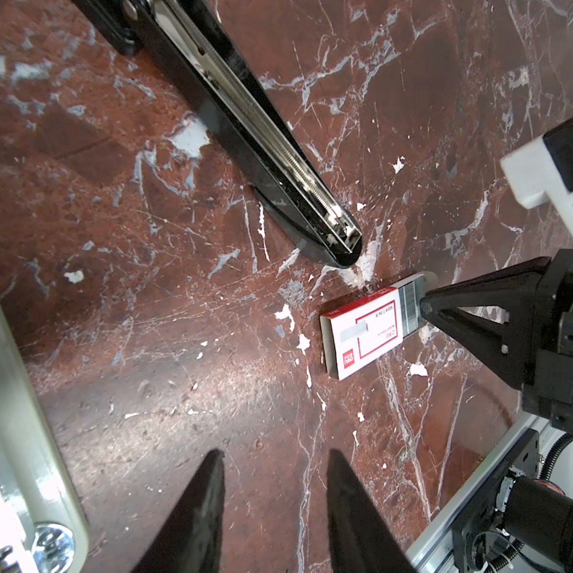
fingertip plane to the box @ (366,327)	122 mm
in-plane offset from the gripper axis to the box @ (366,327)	right by 66 mm, down by 35 mm
